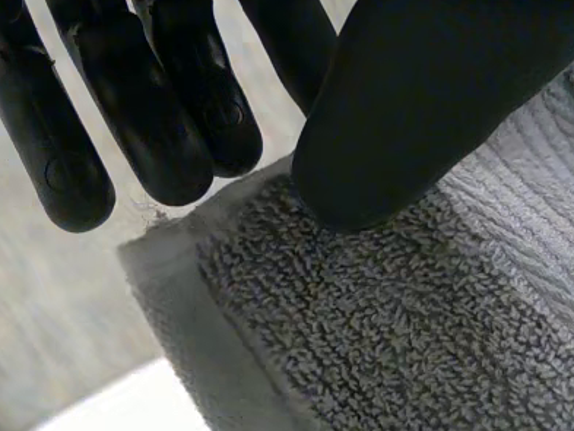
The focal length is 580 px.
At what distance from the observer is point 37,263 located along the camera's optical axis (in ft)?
2.070

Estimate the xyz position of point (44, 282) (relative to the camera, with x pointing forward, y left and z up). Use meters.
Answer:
(0.637, 0.278, -0.077)

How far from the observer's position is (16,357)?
64.3 cm

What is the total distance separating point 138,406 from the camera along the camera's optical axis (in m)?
0.603

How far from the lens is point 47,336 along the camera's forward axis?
0.650m

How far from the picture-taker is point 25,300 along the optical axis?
2.083ft

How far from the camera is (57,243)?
0.633 metres

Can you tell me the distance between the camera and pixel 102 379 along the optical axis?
679mm

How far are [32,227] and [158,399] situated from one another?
0.773 feet

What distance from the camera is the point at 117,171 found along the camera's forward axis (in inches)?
25.02

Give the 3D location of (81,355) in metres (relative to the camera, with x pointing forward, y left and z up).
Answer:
(0.666, 0.245, -0.167)
